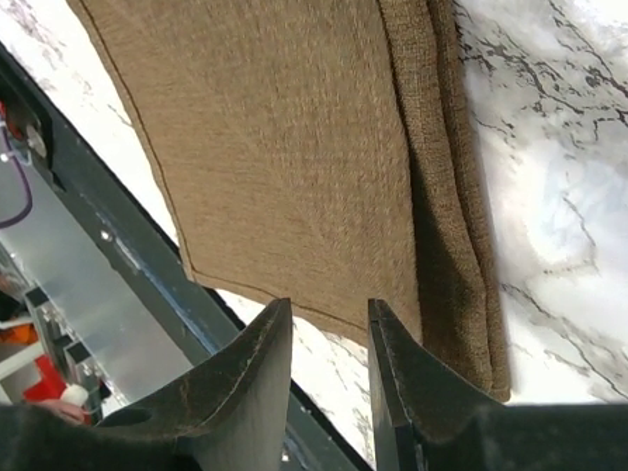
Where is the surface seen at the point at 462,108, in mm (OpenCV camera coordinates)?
(44, -37, 160)

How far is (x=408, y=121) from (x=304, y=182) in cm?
6.2

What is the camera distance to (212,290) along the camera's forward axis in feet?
1.280

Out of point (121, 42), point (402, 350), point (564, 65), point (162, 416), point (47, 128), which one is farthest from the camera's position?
point (47, 128)

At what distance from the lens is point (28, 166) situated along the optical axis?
58.3 centimetres

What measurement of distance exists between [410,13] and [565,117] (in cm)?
5.0

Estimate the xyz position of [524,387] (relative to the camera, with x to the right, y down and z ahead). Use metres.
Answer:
(0.079, 0.057, 0.202)

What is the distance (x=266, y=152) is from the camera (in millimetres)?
229

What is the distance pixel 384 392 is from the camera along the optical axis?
0.086m

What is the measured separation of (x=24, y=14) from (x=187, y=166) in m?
0.192

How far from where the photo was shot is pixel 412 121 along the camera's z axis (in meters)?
0.163

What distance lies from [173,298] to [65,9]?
0.222 metres

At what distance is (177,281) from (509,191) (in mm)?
314

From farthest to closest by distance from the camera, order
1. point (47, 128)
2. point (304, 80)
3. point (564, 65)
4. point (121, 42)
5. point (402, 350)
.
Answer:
point (47, 128)
point (121, 42)
point (304, 80)
point (564, 65)
point (402, 350)

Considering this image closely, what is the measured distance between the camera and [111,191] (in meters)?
0.440

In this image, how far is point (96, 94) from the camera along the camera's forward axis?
0.369 m

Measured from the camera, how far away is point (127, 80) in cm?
31.6

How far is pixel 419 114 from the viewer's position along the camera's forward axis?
6.30 inches

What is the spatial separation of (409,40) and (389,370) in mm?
98

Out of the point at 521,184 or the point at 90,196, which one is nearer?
the point at 521,184

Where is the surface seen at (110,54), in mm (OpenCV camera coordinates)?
(-113, -101, 315)

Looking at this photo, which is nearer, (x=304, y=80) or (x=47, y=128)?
(x=304, y=80)

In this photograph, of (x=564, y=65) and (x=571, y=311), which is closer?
(x=564, y=65)
